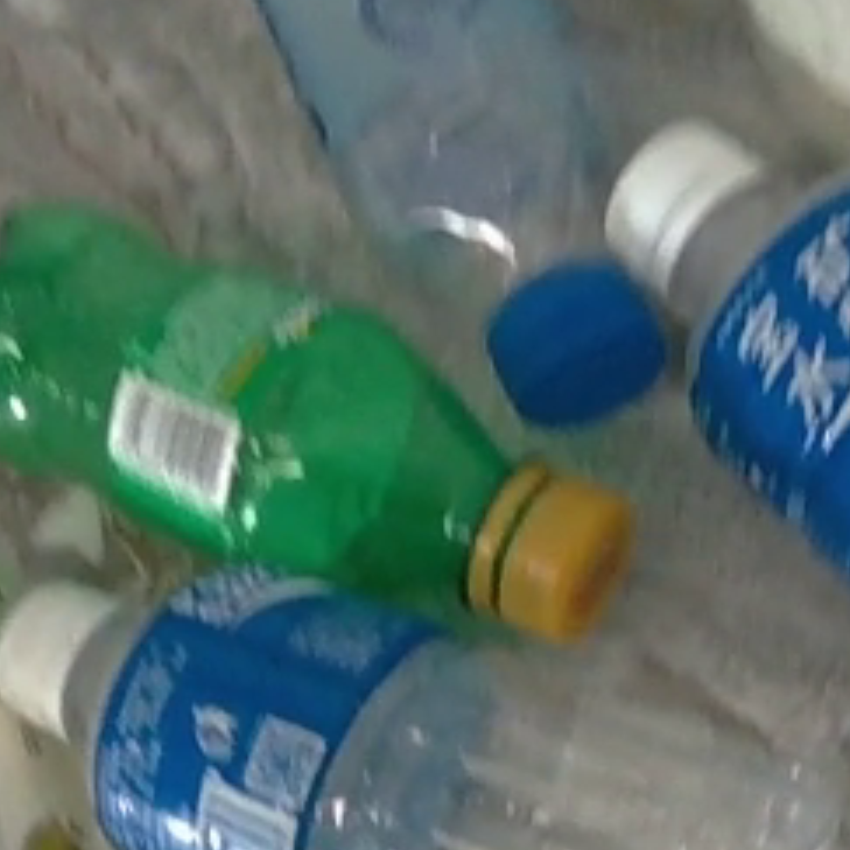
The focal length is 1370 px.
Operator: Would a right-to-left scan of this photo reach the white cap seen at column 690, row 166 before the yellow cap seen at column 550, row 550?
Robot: Yes
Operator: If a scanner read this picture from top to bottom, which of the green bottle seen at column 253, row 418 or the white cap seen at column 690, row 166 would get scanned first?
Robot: The white cap
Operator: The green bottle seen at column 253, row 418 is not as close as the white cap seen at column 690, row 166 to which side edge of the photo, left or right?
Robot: Right
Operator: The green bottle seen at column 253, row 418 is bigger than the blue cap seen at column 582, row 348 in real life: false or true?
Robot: True
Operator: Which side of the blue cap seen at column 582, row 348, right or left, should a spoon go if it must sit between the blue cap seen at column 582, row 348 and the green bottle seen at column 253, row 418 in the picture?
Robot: Left
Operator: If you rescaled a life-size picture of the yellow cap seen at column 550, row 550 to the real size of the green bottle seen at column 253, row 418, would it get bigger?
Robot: Yes
